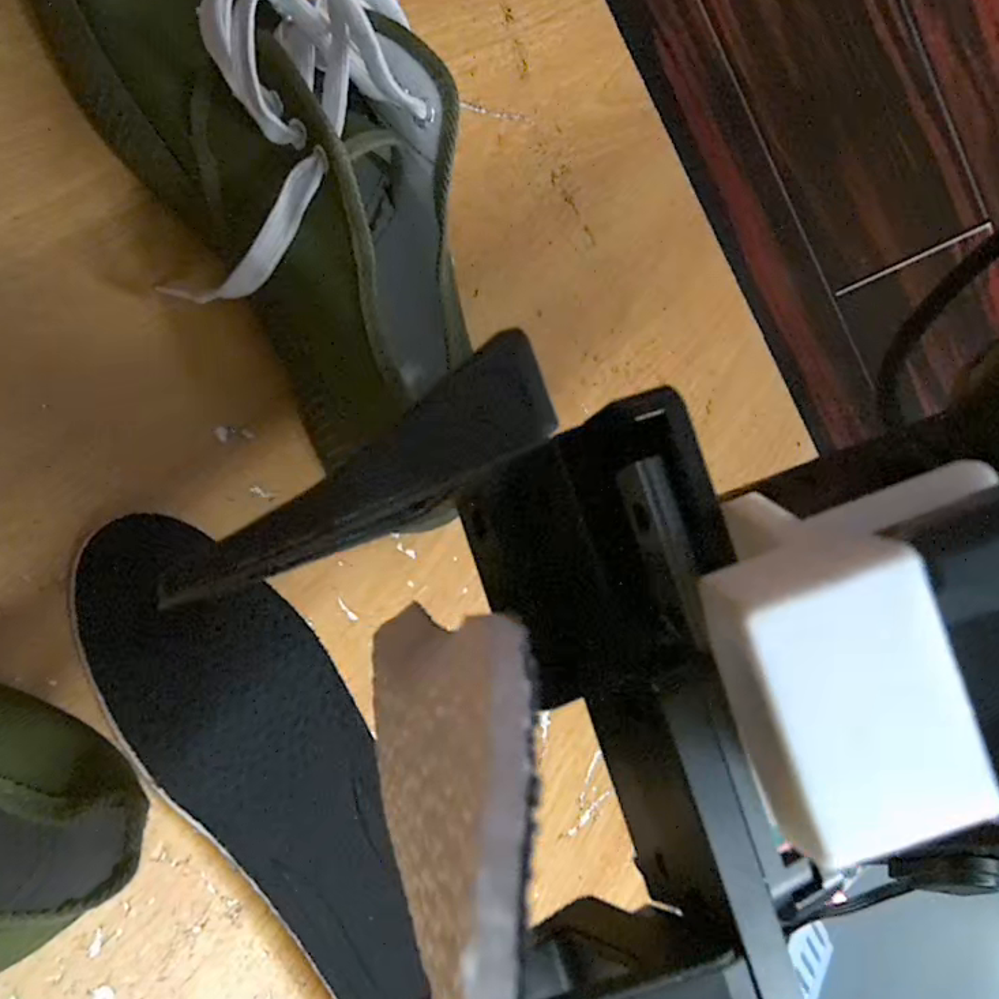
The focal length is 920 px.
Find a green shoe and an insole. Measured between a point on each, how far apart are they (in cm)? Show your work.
Green shoe: at (248, 127), depth ≈ 30.0 cm
Insole: at (221, 690), depth ≈ 32.5 cm
Difference in the image plane ≈ 17.6 cm
Depth difference = 32.5 - 30.0 = 2.5 cm
Distance = √(difference in the image plane² + depth difference²) = √(17.6² + 2.5²) = 17.8 cm
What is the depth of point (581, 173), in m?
0.565
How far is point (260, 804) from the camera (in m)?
0.326
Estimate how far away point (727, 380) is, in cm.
63.9
